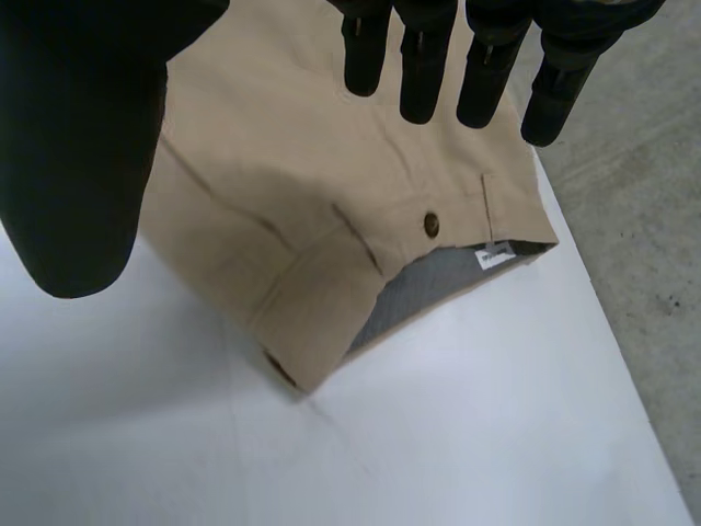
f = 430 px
1. ok so pixel (444, 491) and pixel (577, 321), which one is further away from the camera in this shot
pixel (577, 321)
2. What depth would a depth sensor at the camera report for pixel (634, 118) (centimetres)? Round it.
roughly 56 centimeters
3. how far away is pixel (184, 295) from the camera in this shot
(in centimetres) Round it.
roughly 19 centimeters
4. What is the Euclidean distance between pixel (179, 344) and pixel (248, 391) (centimetres)? Round it.
roughly 4 centimeters
